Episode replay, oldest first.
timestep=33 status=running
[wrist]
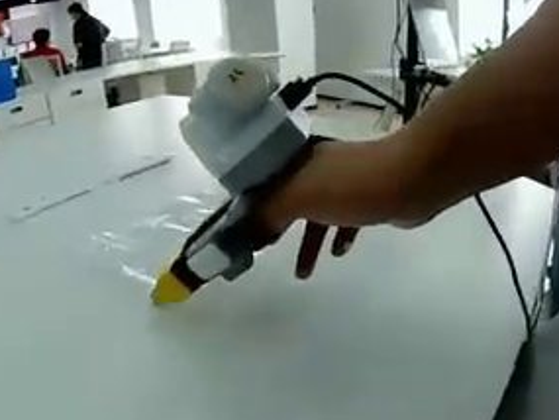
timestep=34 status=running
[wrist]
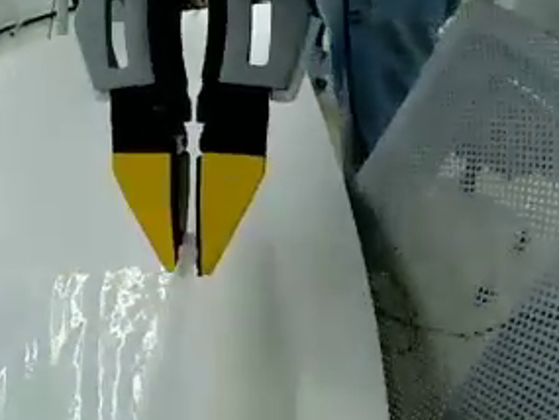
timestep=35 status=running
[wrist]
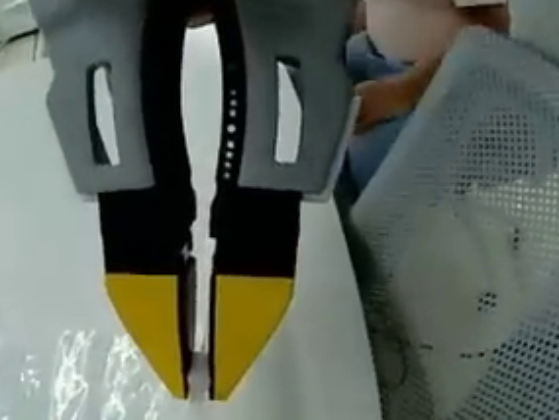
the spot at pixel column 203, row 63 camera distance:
53.1cm.
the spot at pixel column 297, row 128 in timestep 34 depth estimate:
36.1cm.
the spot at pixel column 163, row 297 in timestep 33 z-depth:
32.6cm.
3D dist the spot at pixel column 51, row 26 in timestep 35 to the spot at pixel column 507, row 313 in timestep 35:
20.6cm.
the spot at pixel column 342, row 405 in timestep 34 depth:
18.3cm.
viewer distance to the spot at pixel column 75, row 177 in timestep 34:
31.9cm.
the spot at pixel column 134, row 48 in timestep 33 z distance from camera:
427.4cm.
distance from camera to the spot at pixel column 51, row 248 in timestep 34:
25.8cm.
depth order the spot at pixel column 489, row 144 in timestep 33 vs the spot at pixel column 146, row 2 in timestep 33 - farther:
The spot at pixel column 146, row 2 in timestep 33.
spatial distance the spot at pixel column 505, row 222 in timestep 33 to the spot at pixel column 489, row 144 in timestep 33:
37.8cm.
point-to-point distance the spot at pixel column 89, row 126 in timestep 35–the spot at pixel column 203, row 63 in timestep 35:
46.9cm.
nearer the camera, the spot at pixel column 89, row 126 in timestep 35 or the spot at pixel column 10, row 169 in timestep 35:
The spot at pixel column 89, row 126 in timestep 35.
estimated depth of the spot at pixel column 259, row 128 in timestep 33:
25.9cm.
